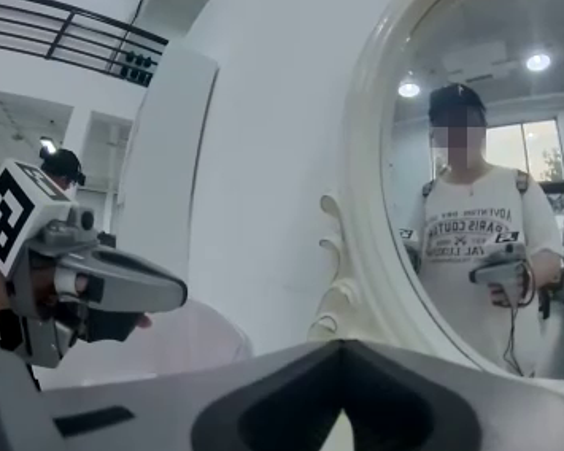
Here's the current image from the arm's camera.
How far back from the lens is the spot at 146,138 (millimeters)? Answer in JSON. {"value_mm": 877}
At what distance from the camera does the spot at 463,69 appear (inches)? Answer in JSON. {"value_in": 8.9}
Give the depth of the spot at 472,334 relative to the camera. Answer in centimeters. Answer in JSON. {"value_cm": 19.2}
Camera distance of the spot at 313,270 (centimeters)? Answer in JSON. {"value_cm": 41.1}
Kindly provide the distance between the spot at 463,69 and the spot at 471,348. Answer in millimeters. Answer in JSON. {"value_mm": 361}
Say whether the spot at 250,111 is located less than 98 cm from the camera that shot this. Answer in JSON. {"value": true}
